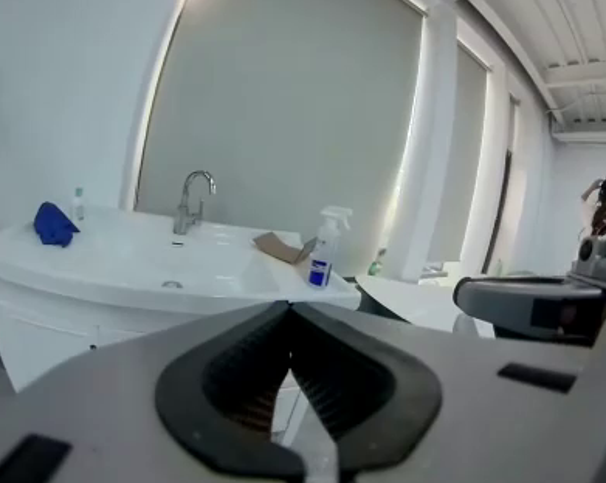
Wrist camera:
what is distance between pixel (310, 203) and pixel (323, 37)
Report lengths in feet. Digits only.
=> 3.2
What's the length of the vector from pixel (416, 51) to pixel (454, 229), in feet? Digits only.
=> 5.0
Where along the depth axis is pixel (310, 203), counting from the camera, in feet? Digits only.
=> 4.2
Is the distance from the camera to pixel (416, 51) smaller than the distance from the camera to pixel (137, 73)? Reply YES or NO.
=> NO
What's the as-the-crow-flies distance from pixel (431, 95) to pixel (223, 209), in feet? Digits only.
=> 5.0
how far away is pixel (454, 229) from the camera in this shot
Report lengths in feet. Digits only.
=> 6.3
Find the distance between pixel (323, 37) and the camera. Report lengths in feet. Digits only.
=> 3.3
